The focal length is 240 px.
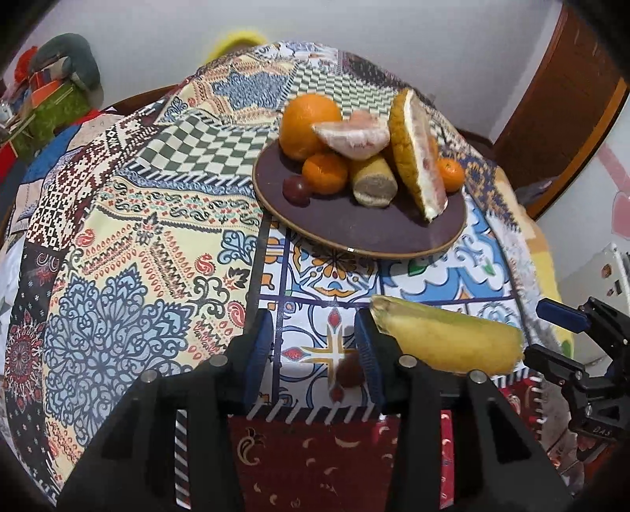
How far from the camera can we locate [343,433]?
0.329 feet

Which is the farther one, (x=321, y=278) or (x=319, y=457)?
(x=321, y=278)

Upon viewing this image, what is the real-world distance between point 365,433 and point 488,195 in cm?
32.2

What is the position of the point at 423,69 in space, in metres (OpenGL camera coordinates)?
(0.697, 1.192, -1.112)

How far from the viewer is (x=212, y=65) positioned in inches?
16.18

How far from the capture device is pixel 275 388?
0.372ft

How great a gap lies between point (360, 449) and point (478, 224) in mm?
217

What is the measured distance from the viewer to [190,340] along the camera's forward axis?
0.12 meters

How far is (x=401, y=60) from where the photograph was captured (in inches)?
41.74

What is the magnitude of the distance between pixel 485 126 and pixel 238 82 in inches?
87.86

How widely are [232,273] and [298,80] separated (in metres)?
0.37

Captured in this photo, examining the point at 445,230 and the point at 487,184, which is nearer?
the point at 445,230

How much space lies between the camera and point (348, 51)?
1.00m

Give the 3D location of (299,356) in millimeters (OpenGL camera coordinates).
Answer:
(-9, -57, -127)

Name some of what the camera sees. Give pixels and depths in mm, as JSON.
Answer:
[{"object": "small dark fruit", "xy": [349, 370], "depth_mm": 125}, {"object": "plate", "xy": [354, 221], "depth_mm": 182}, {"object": "upright pomelo wedge", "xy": [417, 154], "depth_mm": 158}]

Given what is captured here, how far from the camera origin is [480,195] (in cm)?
23.9

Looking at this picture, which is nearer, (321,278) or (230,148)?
(321,278)

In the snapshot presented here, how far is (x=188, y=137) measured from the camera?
0.21 m
